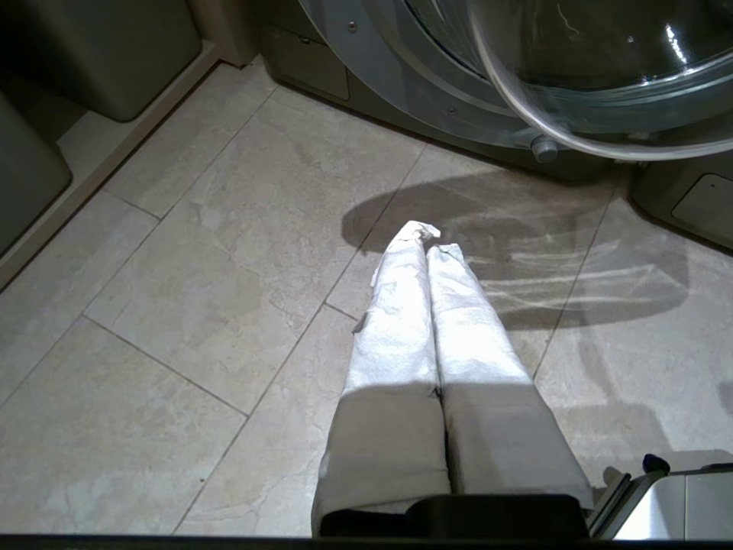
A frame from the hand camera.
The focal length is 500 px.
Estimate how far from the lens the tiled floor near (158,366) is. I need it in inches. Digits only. 29.9
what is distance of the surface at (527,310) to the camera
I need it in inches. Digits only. 29.8
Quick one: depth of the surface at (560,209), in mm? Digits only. 829
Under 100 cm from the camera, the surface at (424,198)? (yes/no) Yes
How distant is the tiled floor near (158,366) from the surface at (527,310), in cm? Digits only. 56.3
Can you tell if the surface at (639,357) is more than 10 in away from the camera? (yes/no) Yes
